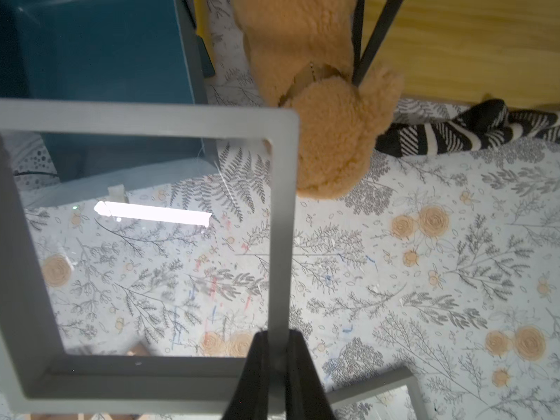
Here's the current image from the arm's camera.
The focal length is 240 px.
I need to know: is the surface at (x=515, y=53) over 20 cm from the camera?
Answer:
yes
